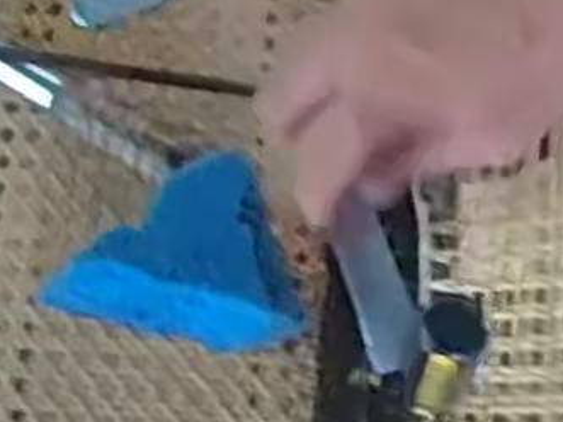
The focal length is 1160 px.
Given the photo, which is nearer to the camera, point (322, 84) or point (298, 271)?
point (322, 84)

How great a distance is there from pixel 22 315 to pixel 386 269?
0.160 metres

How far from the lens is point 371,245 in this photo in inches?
19.94

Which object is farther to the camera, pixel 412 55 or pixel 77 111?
pixel 77 111

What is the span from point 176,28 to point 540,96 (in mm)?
207

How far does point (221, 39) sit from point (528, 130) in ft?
0.610

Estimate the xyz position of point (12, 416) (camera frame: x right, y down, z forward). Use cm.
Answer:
(-11.5, 8.7, 49.3)

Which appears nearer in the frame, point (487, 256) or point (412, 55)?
point (412, 55)

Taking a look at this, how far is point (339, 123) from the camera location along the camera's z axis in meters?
0.422

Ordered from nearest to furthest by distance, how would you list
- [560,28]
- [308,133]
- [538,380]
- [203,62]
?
1. [560,28]
2. [308,133]
3. [538,380]
4. [203,62]

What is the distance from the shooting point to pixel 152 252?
0.458 metres

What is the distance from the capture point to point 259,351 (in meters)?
0.498

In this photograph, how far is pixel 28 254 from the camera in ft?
1.694

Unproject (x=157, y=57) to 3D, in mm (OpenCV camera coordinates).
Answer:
(-58, -72, 540)

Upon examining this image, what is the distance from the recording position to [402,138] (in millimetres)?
418

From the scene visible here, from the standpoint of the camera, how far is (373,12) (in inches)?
16.25

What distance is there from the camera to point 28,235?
517 millimetres

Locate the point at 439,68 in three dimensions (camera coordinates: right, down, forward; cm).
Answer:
(5.3, -4.8, 39.0)

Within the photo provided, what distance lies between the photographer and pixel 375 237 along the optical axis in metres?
0.507

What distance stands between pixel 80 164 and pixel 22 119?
0.036 meters

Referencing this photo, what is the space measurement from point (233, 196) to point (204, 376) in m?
0.082

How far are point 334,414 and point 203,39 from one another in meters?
0.183

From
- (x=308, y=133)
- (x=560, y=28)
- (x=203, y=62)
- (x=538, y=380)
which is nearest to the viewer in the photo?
(x=560, y=28)
